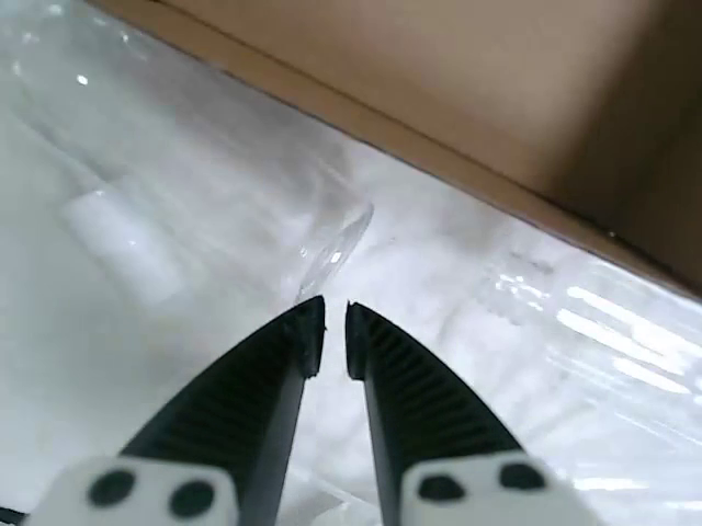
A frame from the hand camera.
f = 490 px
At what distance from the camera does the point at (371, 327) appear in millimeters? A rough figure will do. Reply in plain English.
Maybe 129 mm.
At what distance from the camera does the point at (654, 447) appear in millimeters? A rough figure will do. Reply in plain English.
Maybe 179 mm.
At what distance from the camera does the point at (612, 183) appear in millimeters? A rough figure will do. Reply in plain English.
Maybe 147 mm.
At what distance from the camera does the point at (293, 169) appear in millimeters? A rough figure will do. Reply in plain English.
Maybe 153 mm.
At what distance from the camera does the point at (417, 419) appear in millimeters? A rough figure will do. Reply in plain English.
Maybe 95 mm.
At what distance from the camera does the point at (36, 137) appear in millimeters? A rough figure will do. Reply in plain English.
Maybe 151 mm.
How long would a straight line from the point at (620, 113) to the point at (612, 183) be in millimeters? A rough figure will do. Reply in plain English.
Roughly 20 mm in a straight line.
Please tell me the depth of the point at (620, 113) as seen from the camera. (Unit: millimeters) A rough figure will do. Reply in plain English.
Depth: 141 mm.
